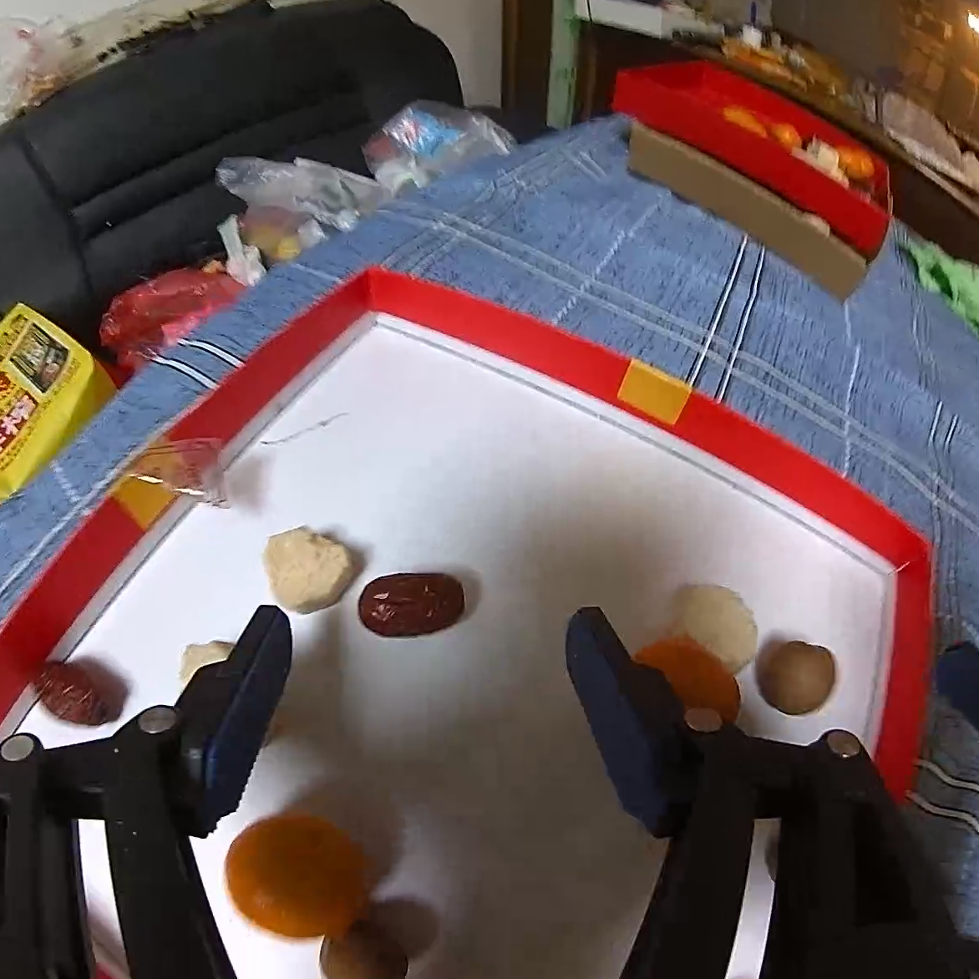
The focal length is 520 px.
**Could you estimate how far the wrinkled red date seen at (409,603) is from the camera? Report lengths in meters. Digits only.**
0.131

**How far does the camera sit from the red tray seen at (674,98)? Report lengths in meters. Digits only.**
0.264

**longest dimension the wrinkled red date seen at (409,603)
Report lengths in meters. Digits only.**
0.028

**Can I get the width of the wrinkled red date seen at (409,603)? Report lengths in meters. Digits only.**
0.017

